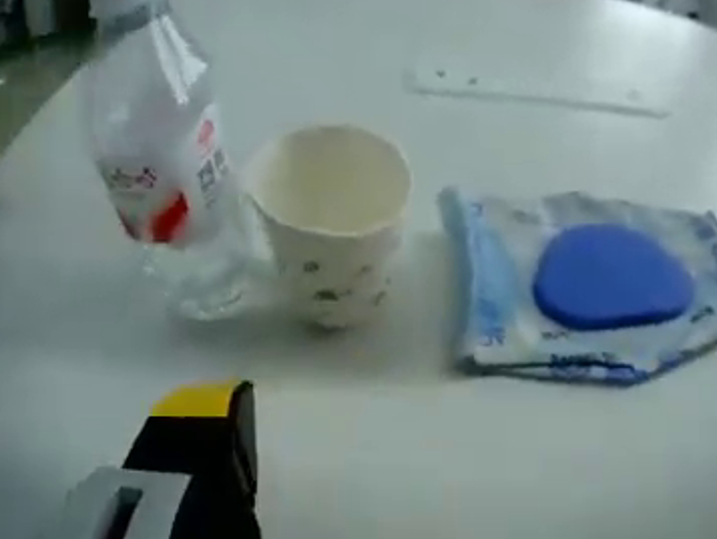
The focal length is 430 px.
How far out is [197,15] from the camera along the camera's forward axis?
53.5 cm

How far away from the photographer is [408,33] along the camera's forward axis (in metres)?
0.471

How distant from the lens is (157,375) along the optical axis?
0.675ft

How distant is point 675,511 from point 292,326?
21.7 cm

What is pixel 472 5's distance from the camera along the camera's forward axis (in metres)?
0.569

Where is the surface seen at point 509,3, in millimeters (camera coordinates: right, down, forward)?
(238, -458, 597)

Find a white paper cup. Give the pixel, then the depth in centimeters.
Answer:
(332, 212), 20.6 centimeters

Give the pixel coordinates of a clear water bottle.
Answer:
(159, 141)

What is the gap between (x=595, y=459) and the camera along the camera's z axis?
168mm

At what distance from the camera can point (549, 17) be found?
561mm

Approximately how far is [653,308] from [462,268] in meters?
0.117

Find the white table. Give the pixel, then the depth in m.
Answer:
(605, 13), 0.624 m

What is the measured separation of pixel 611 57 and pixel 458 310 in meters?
0.495

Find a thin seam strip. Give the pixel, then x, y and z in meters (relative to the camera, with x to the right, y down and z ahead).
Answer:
(533,91), at (0.173, -0.181, 0.380)

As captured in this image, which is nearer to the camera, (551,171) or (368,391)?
(368,391)

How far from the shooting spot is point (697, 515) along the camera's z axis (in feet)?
0.446

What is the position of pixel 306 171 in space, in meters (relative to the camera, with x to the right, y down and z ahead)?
(-0.025, -0.044, 0.195)

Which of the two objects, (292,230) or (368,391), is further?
(368,391)

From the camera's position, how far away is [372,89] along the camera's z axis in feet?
1.236

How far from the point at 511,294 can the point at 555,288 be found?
2.5cm

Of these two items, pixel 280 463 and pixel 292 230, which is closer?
pixel 292 230
